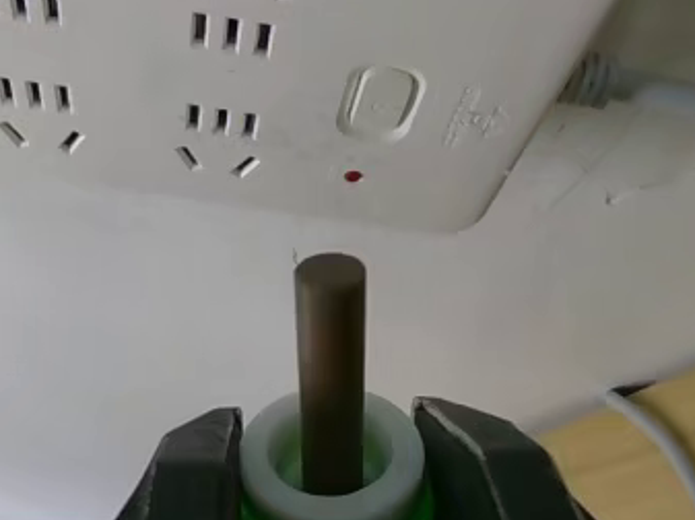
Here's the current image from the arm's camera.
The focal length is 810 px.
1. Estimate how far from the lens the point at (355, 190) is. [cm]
Approximately 19.7 cm.
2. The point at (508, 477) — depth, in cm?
Approximately 7.6 cm.
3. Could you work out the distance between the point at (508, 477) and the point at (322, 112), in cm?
Approximately 11.3 cm.
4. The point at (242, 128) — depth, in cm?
Approximately 17.9 cm.
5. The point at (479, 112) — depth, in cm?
Approximately 17.5 cm.
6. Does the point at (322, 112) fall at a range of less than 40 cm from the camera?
Yes.
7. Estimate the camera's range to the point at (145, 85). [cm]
Approximately 16.7 cm.
